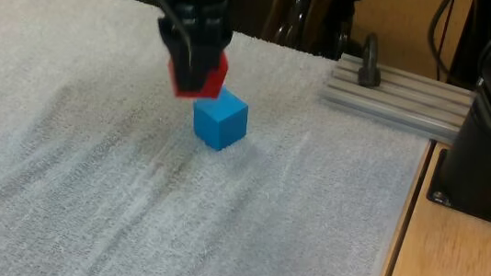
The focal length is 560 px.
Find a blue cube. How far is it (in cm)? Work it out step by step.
Position in the image: (220, 118)
Endpoints: (195, 131), (248, 106)
Size in the image = sqrt((248 - 195)**2 + (131 - 106)**2) = 59 px
Physical size ~ 5.8 cm
Depth = focal length * physical size / size in the image = 560 * 5.8 / 59 = 55.1 cm
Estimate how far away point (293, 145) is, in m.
0.564
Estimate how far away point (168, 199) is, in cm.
51.1
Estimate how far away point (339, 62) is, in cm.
64.5
